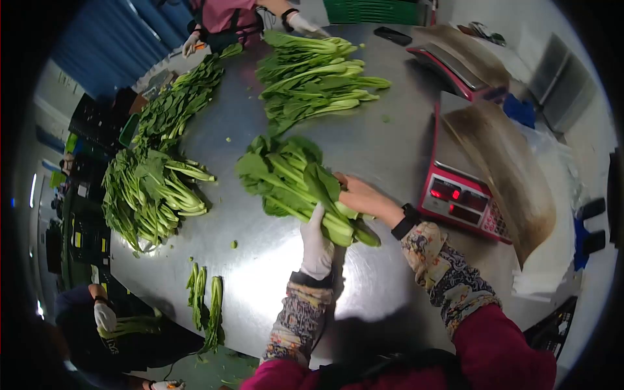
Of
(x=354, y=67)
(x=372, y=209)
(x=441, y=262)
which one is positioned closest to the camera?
(x=441, y=262)

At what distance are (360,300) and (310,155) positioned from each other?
1.184ft

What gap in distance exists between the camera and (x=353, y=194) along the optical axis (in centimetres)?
33.8

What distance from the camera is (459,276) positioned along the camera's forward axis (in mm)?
223

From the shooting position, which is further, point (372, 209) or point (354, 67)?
point (354, 67)

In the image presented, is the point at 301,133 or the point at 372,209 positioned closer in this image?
the point at 372,209

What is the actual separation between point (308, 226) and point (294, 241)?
12.2 cm

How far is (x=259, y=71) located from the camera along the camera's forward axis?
48.9cm

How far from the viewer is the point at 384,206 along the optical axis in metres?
0.320

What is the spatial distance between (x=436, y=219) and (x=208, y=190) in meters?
0.649

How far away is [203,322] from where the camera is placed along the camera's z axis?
43.6 cm

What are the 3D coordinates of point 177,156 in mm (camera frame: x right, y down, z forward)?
(-531, -158, 604)

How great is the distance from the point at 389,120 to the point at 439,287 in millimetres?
435

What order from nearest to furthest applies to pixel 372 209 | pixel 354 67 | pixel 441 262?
pixel 441 262 → pixel 372 209 → pixel 354 67

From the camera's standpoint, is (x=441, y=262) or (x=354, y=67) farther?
(x=354, y=67)

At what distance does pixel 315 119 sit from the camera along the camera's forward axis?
55.6cm

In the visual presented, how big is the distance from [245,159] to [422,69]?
66.0 centimetres

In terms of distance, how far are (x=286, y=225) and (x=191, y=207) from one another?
0.303 meters

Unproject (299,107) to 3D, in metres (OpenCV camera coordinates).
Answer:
(-0.051, -0.250, 0.514)

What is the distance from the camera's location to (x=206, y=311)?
0.445 meters

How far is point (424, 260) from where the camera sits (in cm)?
25.8

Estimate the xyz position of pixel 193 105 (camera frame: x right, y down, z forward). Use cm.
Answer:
(-53.9, -39.9, 67.4)

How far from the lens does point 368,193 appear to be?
339mm
